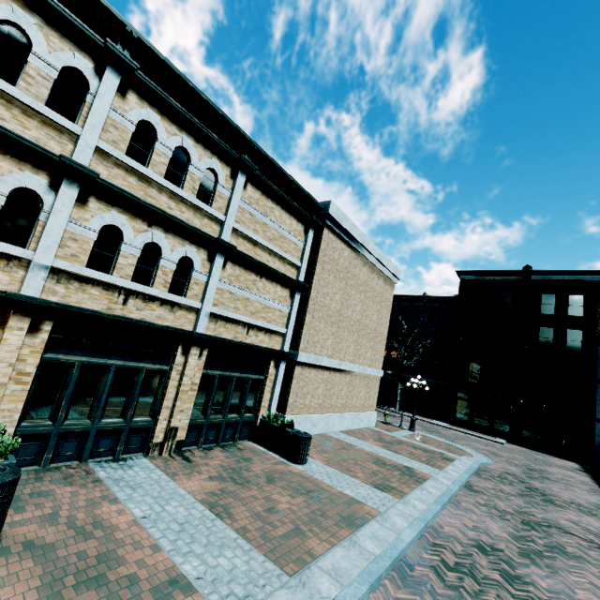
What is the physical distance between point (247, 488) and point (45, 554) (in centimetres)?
400

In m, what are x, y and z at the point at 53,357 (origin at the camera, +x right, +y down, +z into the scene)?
(-5.23, 1.22, 6.37)

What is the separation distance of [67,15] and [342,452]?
1465 cm

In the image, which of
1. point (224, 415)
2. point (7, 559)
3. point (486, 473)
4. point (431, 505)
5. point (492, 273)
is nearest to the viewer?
point (7, 559)

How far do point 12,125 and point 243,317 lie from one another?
22.5 ft

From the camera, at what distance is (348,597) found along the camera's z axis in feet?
14.8

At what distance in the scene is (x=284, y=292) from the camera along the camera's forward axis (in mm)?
11812

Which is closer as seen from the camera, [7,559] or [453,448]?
[7,559]

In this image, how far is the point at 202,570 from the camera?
444cm

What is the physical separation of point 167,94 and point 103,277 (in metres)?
5.03

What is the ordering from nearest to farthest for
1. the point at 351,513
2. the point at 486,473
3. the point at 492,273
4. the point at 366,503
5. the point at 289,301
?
the point at 351,513
the point at 366,503
the point at 289,301
the point at 486,473
the point at 492,273

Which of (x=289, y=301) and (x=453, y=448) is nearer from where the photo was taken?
(x=289, y=301)

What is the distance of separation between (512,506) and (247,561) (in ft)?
33.5

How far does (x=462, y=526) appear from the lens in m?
8.00

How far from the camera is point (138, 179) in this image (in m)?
7.38

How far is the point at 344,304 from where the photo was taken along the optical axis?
1558 cm

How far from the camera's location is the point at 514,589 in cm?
581

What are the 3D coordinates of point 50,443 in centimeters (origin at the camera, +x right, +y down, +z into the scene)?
(-533, 307, 640)

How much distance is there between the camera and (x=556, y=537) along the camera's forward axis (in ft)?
28.1

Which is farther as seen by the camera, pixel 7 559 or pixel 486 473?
pixel 486 473

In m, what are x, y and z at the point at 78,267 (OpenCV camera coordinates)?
(-4.77, -0.70, 6.45)

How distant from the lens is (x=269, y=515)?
6.35 m

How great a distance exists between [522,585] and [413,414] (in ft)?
48.1
